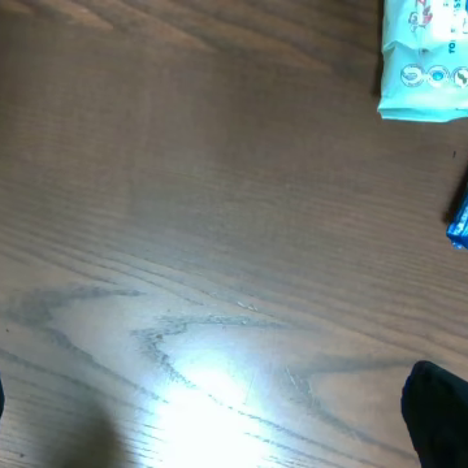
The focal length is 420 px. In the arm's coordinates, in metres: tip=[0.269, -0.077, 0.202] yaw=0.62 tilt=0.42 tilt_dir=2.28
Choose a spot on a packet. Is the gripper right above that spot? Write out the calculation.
Packet: at (437, 59)
Spot straight below the gripper: (208, 270)
Offset right in the picture ≈ 0.141 m
Offset up in the picture ≈ 0.139 m
Picture right, in the arm's axes = (cos(yaw), sin(yaw)) = (cos(0.62), sin(0.62)) = (0.814, 0.581)
Picture up, in the arm's axes = (-sin(yaw), cos(yaw)) = (-0.581, 0.814)
Move = offset right × picture right + offset up × picture up = 0.141 × (0.814, 0.581) + 0.139 × (-0.581, 0.814) = (0.034, 0.195) m
New position = tip + move = (0.269, -0.077) + (0.034, 0.195) = (0.303, 0.118) m
Length of the move = √(0.034² + 0.195²) = 0.198 m
Lined up (within 0.02 m)? 0.198 ≥ 0.02, so no
